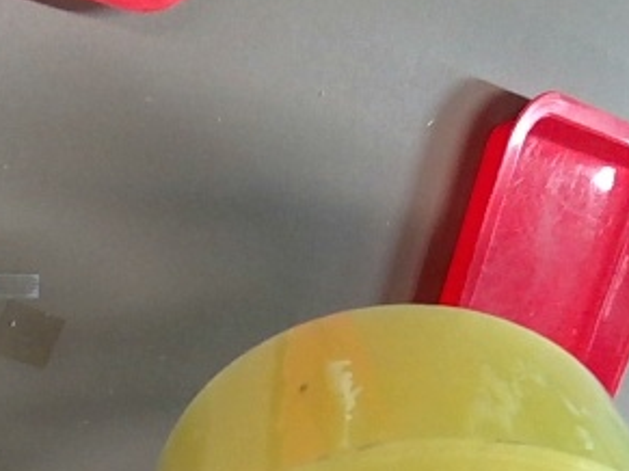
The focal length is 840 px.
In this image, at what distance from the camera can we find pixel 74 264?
13.91 inches

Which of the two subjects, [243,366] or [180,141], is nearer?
[243,366]

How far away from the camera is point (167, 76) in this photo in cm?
36.5

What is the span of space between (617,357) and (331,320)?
605mm

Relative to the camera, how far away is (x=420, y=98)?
488mm

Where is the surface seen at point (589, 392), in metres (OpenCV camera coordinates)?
(0.050, 0.029, 0.157)

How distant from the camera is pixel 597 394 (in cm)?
16.0

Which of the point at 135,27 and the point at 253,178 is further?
the point at 253,178

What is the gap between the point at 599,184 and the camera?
65.1cm

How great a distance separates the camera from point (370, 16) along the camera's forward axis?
44.3 centimetres

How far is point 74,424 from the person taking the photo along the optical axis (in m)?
0.372

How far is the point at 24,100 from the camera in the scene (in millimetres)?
321

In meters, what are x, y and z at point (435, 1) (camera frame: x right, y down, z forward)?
(0.062, -0.122, 0.476)

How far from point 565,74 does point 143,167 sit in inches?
12.96

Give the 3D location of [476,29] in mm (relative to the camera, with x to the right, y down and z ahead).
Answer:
(90, -114, 507)

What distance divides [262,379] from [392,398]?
3.2 centimetres

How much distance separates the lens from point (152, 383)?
400 millimetres

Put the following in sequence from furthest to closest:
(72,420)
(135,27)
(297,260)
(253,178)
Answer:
(297,260) → (253,178) → (72,420) → (135,27)

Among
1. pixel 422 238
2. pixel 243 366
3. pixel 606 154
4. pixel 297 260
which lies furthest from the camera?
pixel 606 154

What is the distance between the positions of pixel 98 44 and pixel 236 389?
0.219 meters

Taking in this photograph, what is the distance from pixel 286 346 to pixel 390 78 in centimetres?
32.2

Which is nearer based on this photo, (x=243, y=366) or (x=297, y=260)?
(x=243, y=366)

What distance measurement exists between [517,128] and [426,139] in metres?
0.058
